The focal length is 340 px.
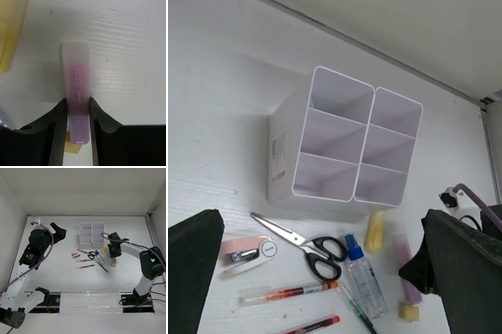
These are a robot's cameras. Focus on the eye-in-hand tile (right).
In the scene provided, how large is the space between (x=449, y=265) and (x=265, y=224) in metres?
0.364

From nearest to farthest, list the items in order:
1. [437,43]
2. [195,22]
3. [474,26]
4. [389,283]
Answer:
[195,22]
[389,283]
[474,26]
[437,43]

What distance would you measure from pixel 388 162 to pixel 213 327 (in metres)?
0.341

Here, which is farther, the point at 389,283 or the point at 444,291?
the point at 389,283

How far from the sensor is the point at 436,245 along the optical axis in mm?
135

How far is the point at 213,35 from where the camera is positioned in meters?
0.500

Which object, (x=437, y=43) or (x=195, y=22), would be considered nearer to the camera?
(x=195, y=22)

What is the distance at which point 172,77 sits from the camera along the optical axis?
445mm

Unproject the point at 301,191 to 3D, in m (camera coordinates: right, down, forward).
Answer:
(-0.050, 0.036, 0.504)

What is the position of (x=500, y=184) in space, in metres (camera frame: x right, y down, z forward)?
(0.446, 0.048, 0.909)

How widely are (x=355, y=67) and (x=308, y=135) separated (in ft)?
0.811

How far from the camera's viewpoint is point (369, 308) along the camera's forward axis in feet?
1.619

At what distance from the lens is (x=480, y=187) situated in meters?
0.799

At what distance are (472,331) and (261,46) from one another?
0.532 m

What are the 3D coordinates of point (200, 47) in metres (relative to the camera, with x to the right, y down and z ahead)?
(-0.189, -0.168, 0.482)

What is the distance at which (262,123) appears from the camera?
0.503 m

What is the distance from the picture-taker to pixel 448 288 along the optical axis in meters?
0.120

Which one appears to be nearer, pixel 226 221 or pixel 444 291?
pixel 444 291

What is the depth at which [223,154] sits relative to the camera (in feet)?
1.486

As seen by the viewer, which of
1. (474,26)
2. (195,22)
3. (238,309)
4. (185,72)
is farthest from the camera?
(474,26)

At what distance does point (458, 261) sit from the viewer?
109 millimetres

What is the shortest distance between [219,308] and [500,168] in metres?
0.807

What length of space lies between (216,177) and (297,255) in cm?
15.2
